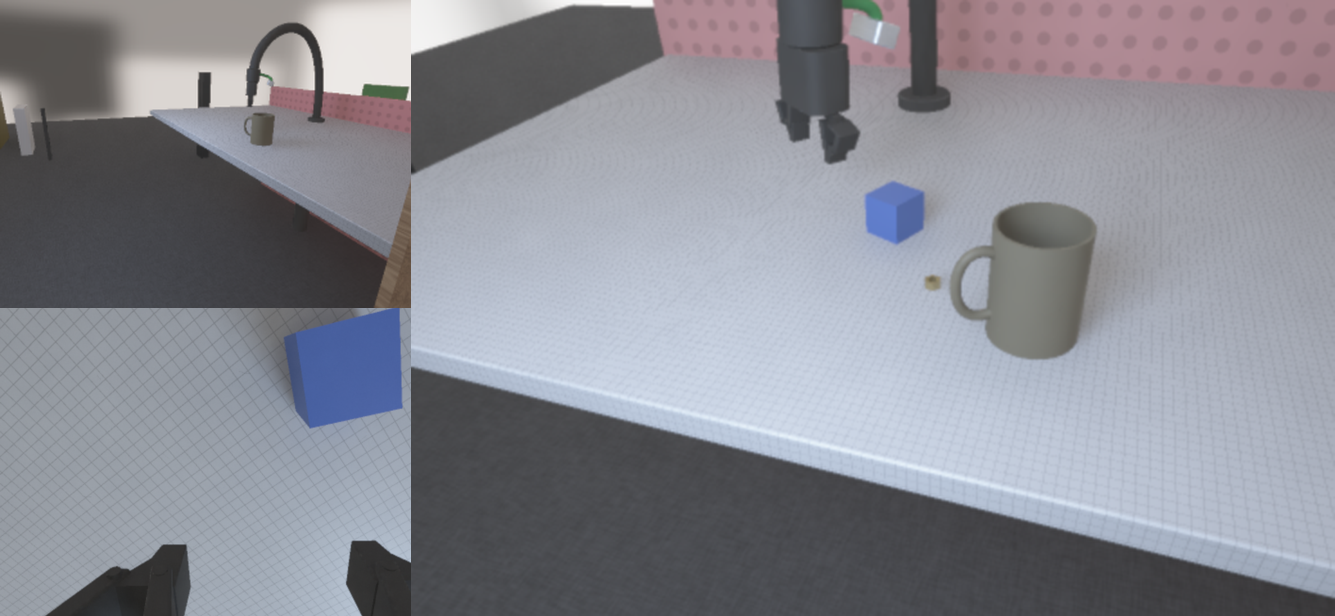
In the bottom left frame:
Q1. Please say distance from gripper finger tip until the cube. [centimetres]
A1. 10.0 cm

